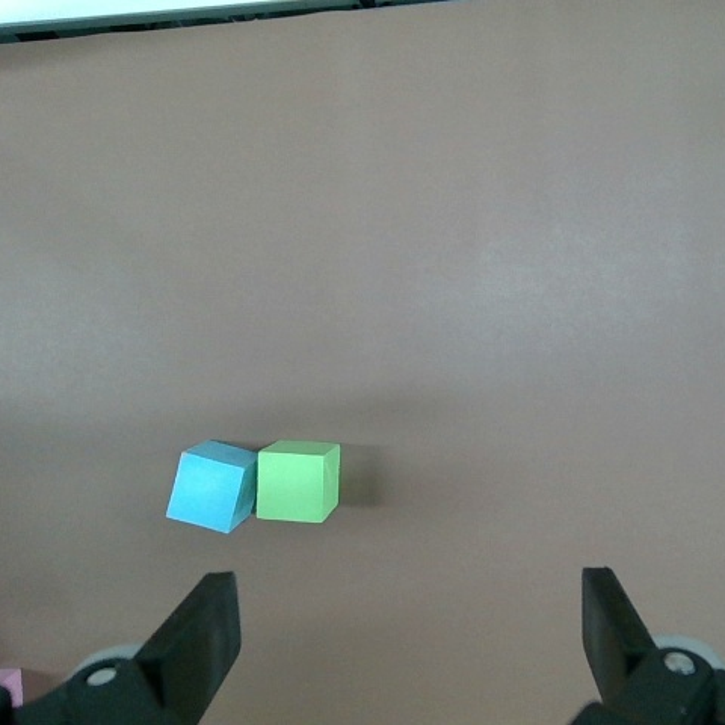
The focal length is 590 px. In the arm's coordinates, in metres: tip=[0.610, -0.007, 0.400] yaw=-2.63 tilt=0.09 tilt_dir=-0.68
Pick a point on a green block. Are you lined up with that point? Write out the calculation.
Green block: pixel (298, 475)
Where the gripper would land: (449, 412)
Offset right in the picture ≈ -0.132 m
Offset up in the picture ≈ -0.047 m
Picture right, in the arm's axes = (cos(yaw), sin(yaw)) = (cos(-2.63), sin(-2.63)) = (-0.872, -0.490)
Picture up, in the arm's axes = (-sin(yaw), cos(yaw)) = (0.490, -0.872)
Move = offset right · picture right + offset up · picture up = -0.132 · (-0.872, -0.490) + (-0.047) · (0.490, -0.872) = (0.092, 0.106) m
Goal = tip + move = (0.610, -0.007) + (0.092, 0.106) = (0.702, 0.099) m
Length of the move = √(0.092² + 0.106²) = 0.140 m
Lined up (within 0.02 m)? 0.140 ≥ 0.02, so no
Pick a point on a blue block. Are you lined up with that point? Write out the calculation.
Blue block: pixel (213, 491)
Where the gripper would land: (449, 412)
Offset right in the picture ≈ -0.208 m
Offset up in the picture ≈ -0.061 m
Picture right, in the arm's axes = (cos(yaw), sin(yaw)) = (cos(-2.63), sin(-2.63)) = (-0.872, -0.490)
Picture up, in the arm's axes = (-sin(yaw), cos(yaw)) = (0.490, -0.872)
Move = offset right · picture right + offset up · picture up = -0.208 · (-0.872, -0.490) + (-0.061) · (0.490, -0.872) = (0.151, 0.155) m
Goal = tip + move = (0.610, -0.007) + (0.151, 0.155) = (0.761, 0.148) m
Length of the move = √(0.151² + 0.155²) = 0.216 m
Lined up (within 0.02 m)? 0.216 ≥ 0.02, so no
